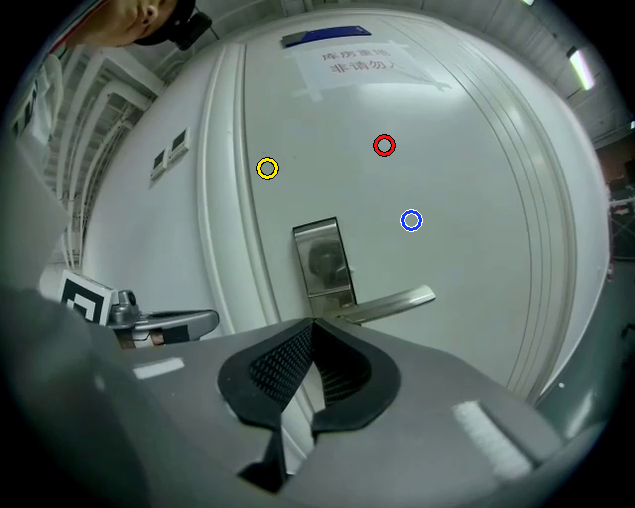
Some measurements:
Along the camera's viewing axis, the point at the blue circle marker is 0.196 metres out.
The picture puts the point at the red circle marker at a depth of 0.198 metres.
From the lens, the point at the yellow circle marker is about 0.229 metres away.
